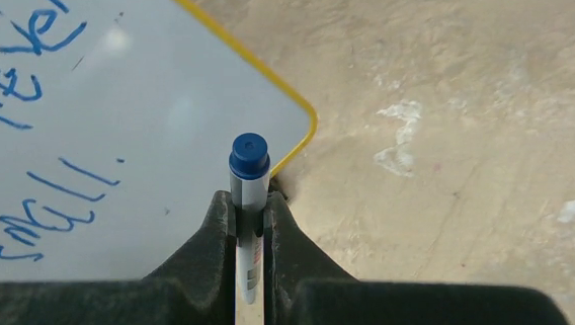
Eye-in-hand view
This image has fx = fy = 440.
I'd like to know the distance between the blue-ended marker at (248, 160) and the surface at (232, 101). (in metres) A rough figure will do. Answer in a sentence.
From the blue-ended marker at (248, 160) to the surface at (232, 101) it is 0.20 m.

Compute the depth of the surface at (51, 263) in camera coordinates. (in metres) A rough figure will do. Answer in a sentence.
In camera coordinates, the surface at (51, 263) has a depth of 0.33 m.

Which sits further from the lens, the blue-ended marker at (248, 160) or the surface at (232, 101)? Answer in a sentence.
Between the blue-ended marker at (248, 160) and the surface at (232, 101), the one that lies farther from the camera is the surface at (232, 101).

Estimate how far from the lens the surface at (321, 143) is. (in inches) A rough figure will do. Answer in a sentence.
Relative to the camera, the surface at (321, 143) sits at a depth of 15 in.

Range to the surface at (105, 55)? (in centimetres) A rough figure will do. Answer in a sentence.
The camera is separated from the surface at (105, 55) by 25 cm.

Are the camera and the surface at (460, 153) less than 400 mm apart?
Yep.

